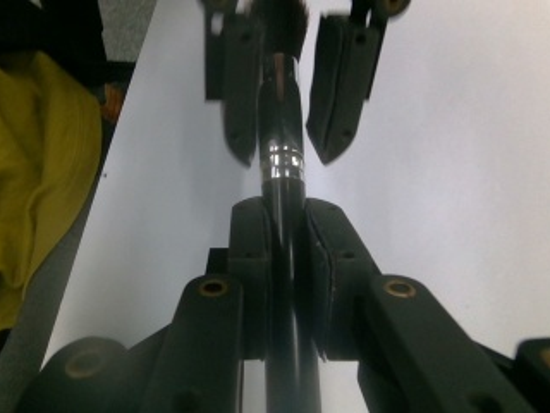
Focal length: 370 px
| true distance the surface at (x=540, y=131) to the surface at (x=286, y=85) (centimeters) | 17.6 |
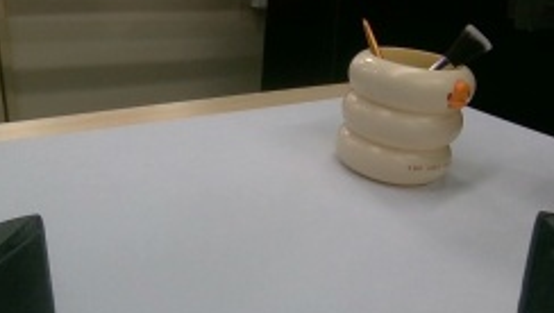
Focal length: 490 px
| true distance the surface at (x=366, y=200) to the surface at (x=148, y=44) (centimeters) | 140.2 |
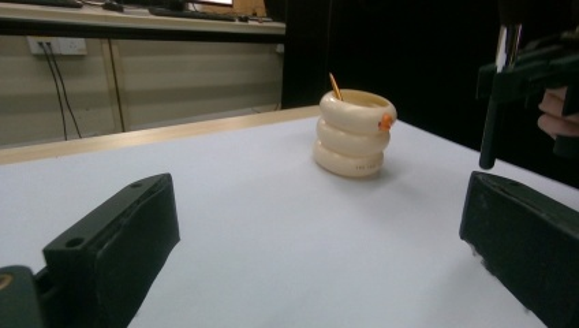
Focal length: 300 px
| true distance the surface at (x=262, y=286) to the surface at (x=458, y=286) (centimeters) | 17.1 |
